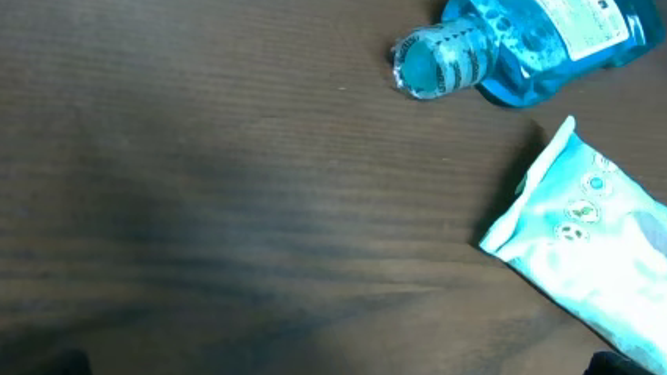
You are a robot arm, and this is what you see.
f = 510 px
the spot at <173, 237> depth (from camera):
18 cm
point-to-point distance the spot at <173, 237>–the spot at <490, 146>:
16 cm
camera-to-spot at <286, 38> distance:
24 cm
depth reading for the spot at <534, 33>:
24 cm
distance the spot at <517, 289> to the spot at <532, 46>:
11 cm
